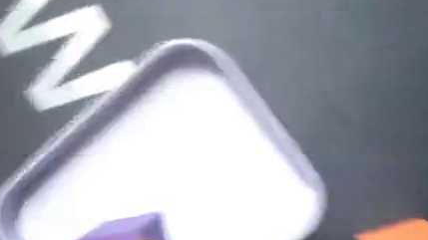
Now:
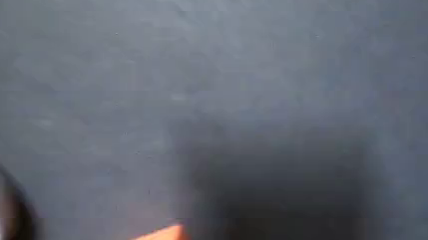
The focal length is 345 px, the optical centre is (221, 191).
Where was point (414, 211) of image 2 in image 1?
out of view
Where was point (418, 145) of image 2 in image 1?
out of view
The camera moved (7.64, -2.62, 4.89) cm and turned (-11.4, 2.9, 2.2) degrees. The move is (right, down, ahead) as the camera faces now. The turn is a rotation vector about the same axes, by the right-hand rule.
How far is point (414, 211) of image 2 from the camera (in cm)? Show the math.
Same point in image 1: out of view, so can't triangulate
Estimated depth ≈ 8.8 cm
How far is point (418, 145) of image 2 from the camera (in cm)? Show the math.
Same point in image 1: out of view, so can't triangulate
Estimated depth ≈ 8.0 cm
